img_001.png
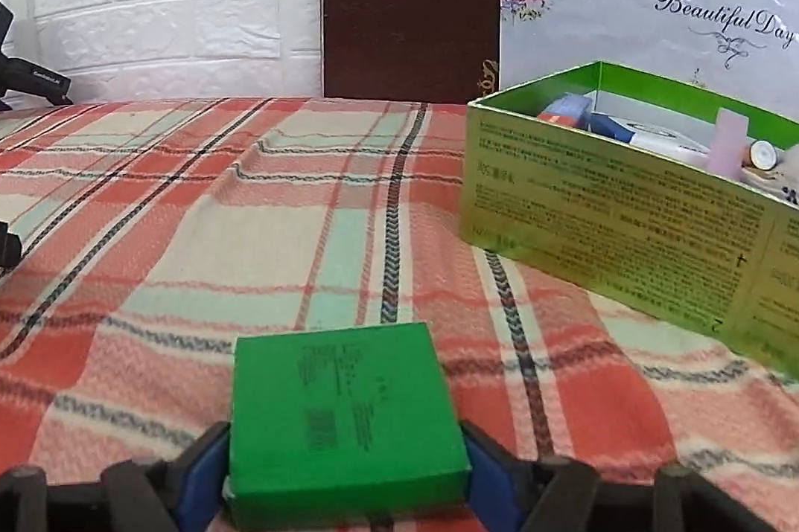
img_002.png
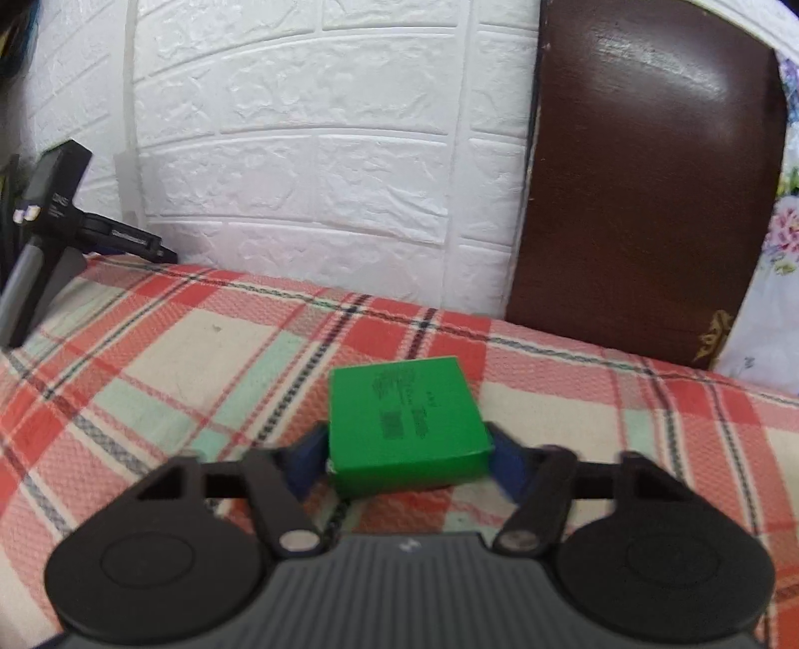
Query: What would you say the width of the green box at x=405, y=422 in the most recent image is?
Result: 5.8 cm
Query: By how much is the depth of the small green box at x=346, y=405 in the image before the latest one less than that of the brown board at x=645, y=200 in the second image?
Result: 4.4 cm
